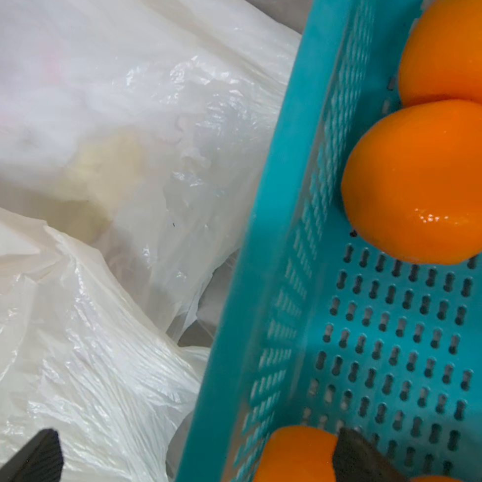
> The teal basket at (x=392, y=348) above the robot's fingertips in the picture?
Yes.
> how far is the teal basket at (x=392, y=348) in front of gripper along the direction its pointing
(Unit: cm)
8.0 centimeters.
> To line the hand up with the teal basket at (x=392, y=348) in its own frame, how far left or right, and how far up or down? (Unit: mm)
106 millimeters to the right, then 34 millimeters down.
